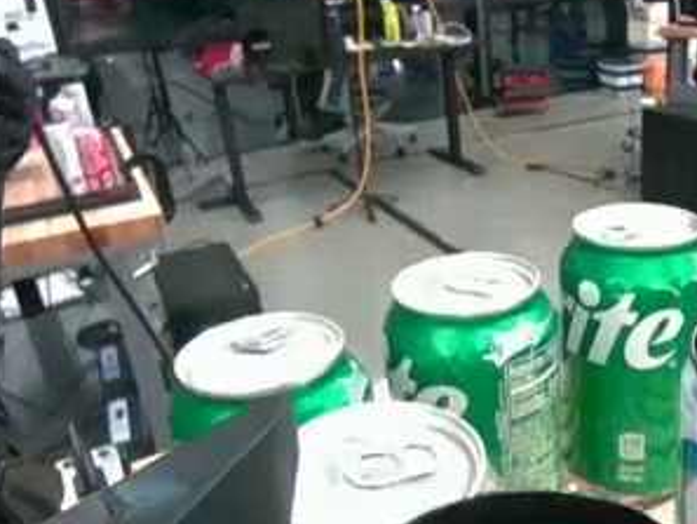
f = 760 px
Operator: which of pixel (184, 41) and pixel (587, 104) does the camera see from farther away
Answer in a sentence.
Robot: Depth comparison of pixel (184, 41) and pixel (587, 104): the farther is pixel (587, 104).
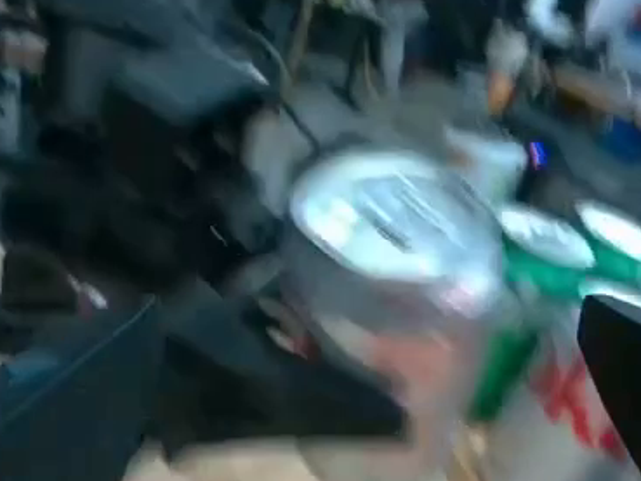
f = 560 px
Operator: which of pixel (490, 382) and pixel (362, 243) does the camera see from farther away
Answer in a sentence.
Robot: Depth comparison of pixel (490, 382) and pixel (362, 243): the farther is pixel (490, 382).
